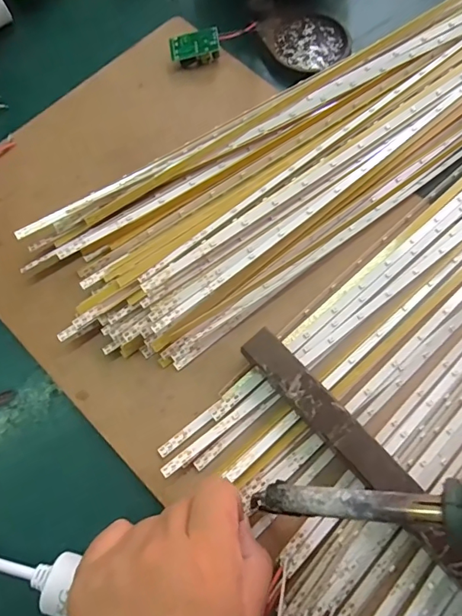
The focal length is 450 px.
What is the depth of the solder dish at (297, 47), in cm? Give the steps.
Endpoints: (265, 47), (351, 40)
True span ~ 6.9 cm
Span in the image = sqrt((351 - 265)**2 + (47 - 40)**2) = 86 px
Distance = focal length * true span / span in the image = 450 * 6.9 / 86 = 36.1 cm
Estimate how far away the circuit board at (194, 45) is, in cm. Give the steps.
Endpoints: (170, 53), (220, 42)
True span ~ 4.1 cm
Span in the image = sqrt((220 - 170)**2 + (53 - 42)**2) = 51 px
Distance = focal length * true span / span in the image = 450 * 4.1 / 51 = 36.2 cm
